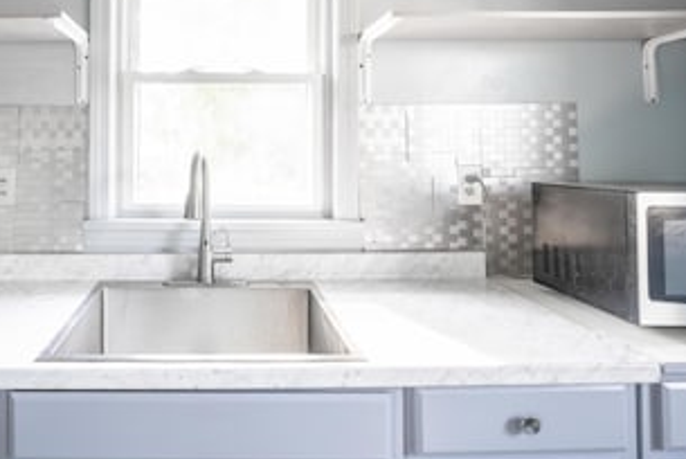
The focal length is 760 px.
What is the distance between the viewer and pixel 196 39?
2.12 metres

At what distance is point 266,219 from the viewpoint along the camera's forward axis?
2.10 meters

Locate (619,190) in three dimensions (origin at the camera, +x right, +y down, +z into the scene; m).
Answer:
(0.56, -0.08, 1.70)

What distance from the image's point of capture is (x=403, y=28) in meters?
2.01

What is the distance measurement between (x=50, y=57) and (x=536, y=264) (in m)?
1.44

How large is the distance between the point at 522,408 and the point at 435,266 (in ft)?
2.79

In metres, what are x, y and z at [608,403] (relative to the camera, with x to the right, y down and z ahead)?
(0.43, 0.29, 1.36)

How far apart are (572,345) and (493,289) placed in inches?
23.7

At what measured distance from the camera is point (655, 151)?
7.55ft

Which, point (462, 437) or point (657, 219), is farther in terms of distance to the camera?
point (657, 219)

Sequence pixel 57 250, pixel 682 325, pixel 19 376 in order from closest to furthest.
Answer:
pixel 19 376 < pixel 682 325 < pixel 57 250

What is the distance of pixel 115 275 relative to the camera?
1.99 meters

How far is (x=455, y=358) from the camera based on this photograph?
1.34 metres

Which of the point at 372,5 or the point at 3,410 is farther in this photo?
the point at 372,5

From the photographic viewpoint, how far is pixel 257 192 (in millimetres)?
2134

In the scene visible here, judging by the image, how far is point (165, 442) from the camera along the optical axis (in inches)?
47.7

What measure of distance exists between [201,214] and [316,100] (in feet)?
1.59

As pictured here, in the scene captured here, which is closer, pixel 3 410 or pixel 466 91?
pixel 3 410

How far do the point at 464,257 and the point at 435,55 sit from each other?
22.4 inches

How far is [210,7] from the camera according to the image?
2.13 meters

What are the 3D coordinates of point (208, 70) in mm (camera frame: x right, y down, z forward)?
(-386, -450, 2110)

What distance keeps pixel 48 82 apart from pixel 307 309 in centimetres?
94

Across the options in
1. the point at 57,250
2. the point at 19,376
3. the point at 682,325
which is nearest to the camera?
the point at 19,376
